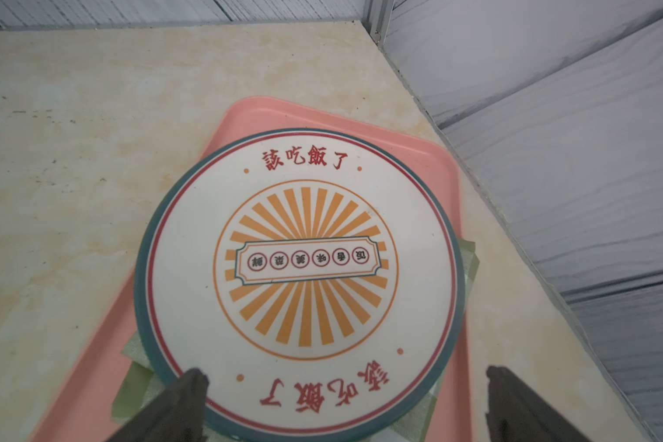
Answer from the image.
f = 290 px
the round printed plate at <304, 268> sideways distance from gripper (centimetres; use signs: + is right) = -3.0
approach-axis distance from the jaw tips to the round printed plate at <304, 268> (centimetres) = 8.8
